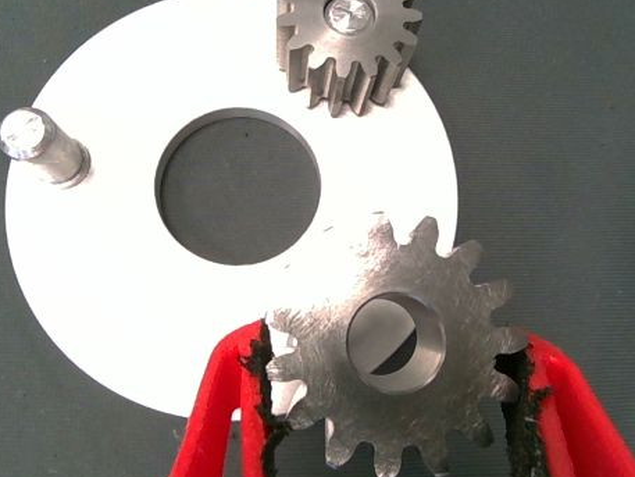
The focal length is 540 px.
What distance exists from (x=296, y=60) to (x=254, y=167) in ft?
0.12

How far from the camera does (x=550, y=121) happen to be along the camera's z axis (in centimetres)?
18.0

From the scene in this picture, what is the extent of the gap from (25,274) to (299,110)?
0.302 ft

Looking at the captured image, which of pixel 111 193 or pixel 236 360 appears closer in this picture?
pixel 236 360

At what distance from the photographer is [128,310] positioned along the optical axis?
0.508 ft

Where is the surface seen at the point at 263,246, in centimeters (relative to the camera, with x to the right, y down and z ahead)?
(-1.6, 0.2, 16.5)

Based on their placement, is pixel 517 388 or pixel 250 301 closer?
pixel 517 388

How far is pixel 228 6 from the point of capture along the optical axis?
0.556ft

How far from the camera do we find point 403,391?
0.265ft

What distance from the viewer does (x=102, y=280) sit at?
15.6 cm

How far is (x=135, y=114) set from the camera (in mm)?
163

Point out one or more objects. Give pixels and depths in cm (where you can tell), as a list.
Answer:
- small silvery planetary gear (400, 353)
- white-silver disc (88, 291): 15.5 cm

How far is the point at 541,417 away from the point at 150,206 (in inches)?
4.76

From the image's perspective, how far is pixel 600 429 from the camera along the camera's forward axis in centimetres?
7.2

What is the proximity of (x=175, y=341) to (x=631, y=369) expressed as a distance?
139 mm

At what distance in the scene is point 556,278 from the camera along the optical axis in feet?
0.56

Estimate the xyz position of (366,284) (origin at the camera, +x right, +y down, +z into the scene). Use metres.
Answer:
(0.007, 0.007, 0.080)

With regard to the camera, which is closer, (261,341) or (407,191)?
(261,341)
